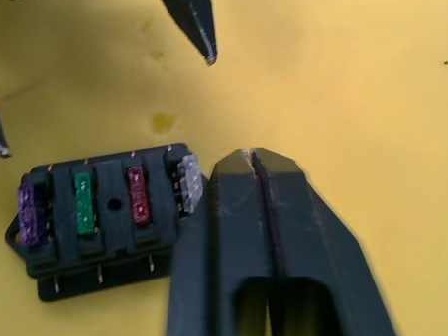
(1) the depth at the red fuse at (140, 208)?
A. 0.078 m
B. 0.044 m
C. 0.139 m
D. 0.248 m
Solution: C
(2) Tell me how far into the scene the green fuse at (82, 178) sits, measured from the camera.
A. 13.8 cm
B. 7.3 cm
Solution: A
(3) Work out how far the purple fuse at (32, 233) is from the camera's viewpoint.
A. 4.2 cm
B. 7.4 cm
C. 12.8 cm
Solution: C
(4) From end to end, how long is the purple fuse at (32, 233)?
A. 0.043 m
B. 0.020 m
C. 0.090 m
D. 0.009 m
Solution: B
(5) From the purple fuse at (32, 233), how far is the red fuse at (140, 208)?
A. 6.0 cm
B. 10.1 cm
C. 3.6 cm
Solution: C
